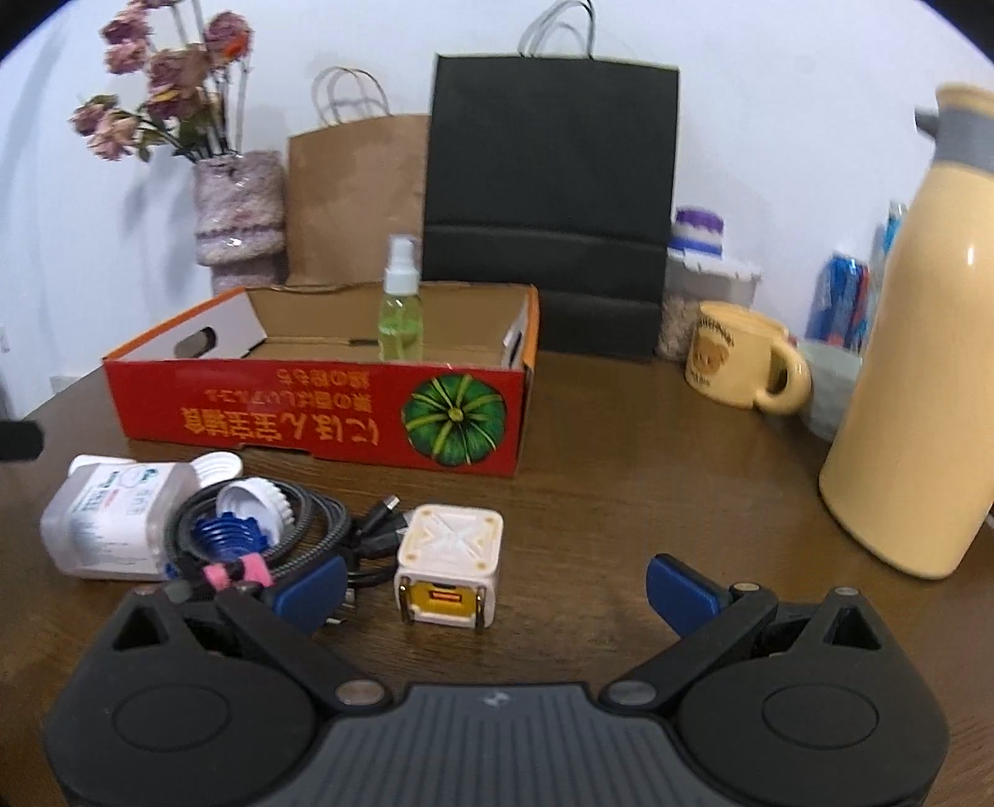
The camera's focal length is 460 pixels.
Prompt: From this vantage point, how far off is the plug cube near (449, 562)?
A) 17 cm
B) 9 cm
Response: A

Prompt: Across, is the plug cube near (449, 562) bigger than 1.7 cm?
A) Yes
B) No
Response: A

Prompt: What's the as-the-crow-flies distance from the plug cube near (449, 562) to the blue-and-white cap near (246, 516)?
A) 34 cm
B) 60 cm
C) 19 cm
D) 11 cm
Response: D

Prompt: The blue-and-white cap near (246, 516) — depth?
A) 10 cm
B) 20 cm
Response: B

